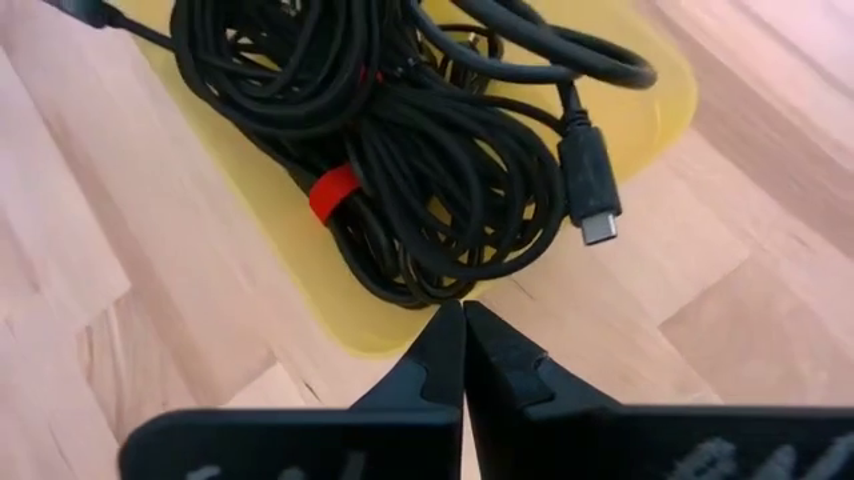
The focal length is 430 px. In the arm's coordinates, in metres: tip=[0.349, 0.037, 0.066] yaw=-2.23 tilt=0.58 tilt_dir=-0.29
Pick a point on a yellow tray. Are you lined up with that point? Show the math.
Yellow tray: at (642, 119)
Where the gripper would land: (490, 319)
Error right in the image ≈ 0.066 m
Error up in the image ≈ 0.086 m
Image right, in the arm's axes = (cos(yaw), sin(yaw)) = (cos(-2.23), sin(-2.23)) = (-0.612, -0.790)
Image up, in the arm's axes = (-sin(yaw), cos(yaw)) = (0.790, -0.612)
Move = error right × image right + error up × image up = 0.066 × (-0.612, -0.790) + 0.086 × (0.790, -0.612) = (0.028, -0.105) m
Goal = tip + move = (0.349, 0.037) + (0.028, -0.105) = (0.377, -0.068) m
Length of the move = √(0.028² + (-0.105)²) = 0.109 m
Lined up (within 0.02 m)? 0.109 ≥ 0.02, so no
